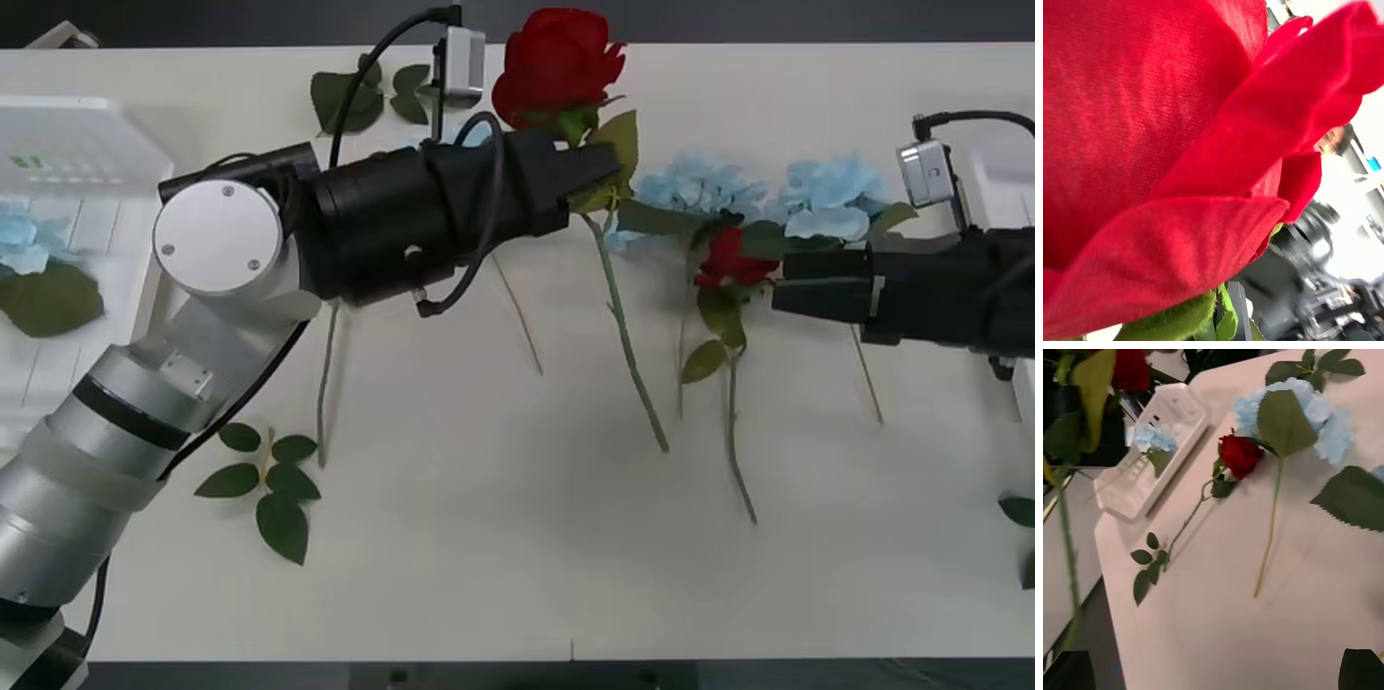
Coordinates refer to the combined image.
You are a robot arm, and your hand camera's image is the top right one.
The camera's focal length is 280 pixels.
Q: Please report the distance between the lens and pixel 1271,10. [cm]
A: 510.9
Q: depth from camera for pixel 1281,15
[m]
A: 5.051
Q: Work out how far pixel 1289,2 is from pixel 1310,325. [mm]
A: 5656
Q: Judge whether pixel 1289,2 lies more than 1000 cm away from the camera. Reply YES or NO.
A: NO
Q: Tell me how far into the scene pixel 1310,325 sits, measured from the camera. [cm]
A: 97.8
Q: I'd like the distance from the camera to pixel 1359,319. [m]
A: 0.863
